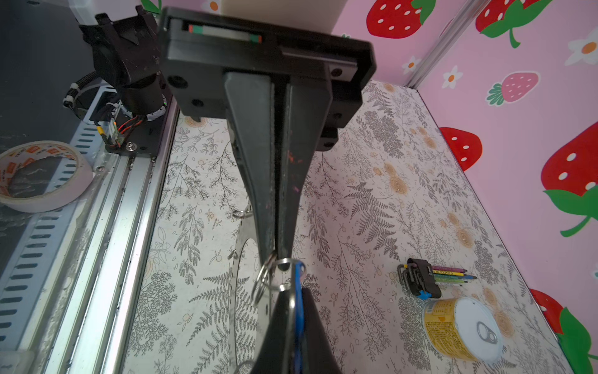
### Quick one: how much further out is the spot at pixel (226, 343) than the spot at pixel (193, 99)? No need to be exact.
15 centimetres, approximately.

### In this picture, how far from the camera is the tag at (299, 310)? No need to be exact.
8 centimetres or so.

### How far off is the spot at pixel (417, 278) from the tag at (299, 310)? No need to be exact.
Straight line: 36 centimetres.

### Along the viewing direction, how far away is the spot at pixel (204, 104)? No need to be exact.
11 centimetres, roughly.

